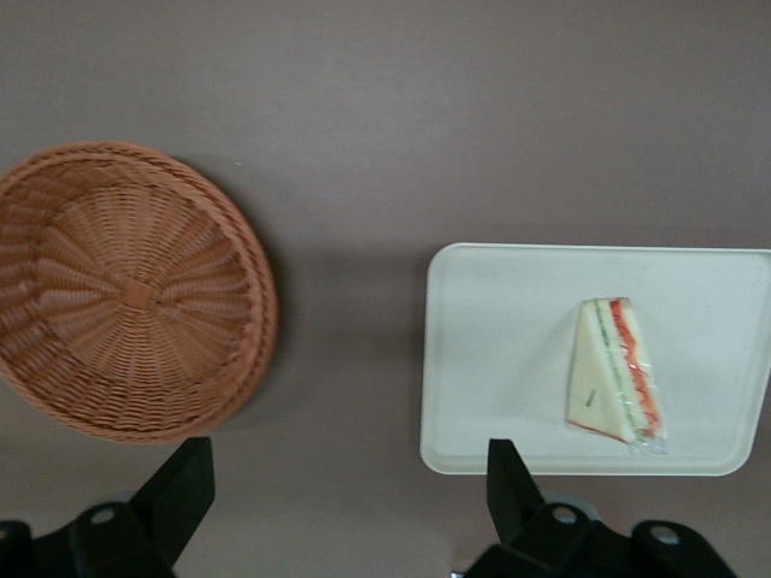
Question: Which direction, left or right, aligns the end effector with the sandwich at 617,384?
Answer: From what I can see, right.

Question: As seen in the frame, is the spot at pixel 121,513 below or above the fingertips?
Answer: The spot at pixel 121,513 appears below the fingertips in the frame.

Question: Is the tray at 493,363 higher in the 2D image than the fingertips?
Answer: Yes.

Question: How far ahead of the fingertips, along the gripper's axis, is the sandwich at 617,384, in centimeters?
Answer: Roughly 26.4 cm ahead of the tips.

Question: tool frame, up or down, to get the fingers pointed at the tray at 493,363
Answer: In the gripper's frame, the vertical direction toward the tray at 493,363 is down.

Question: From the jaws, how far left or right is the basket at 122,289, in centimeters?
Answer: Something like 25.9 cm left.

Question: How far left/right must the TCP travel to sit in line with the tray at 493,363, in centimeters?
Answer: My estimate is 12.8 cm right.

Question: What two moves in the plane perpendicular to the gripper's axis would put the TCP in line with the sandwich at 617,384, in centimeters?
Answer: The gripper should go 22.9 cm right and 7.7 cm down.

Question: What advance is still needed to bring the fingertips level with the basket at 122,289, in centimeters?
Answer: 31.9 cm.

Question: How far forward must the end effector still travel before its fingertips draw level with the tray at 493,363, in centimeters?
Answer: 33.6 cm more.

